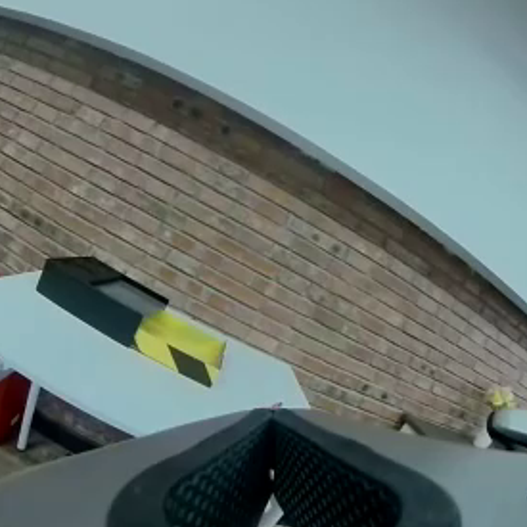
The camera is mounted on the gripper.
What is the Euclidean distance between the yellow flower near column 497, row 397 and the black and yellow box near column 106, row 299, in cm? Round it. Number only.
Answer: 155
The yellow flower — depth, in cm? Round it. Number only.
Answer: 105
